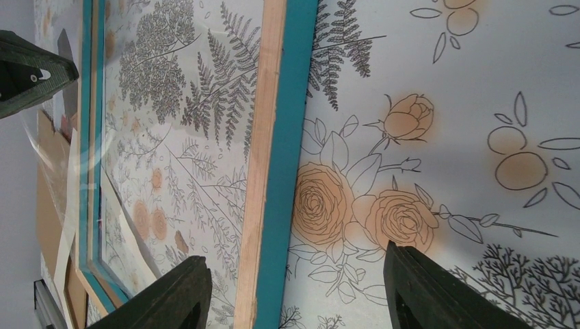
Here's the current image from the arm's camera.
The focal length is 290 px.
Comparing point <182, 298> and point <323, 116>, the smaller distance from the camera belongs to point <182, 298>.
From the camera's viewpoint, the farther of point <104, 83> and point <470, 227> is point <104, 83>.
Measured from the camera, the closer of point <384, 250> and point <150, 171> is point <384, 250>.
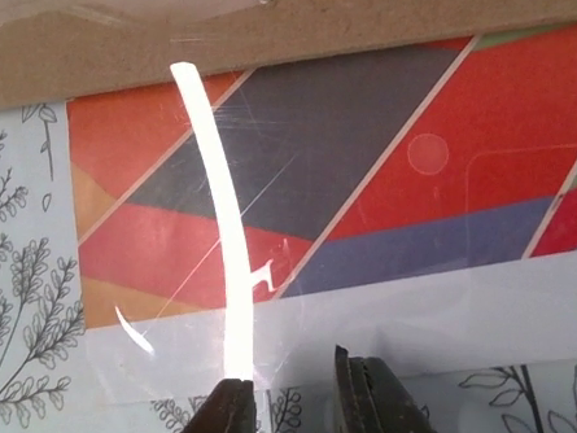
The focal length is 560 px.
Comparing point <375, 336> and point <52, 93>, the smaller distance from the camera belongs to point <375, 336>.
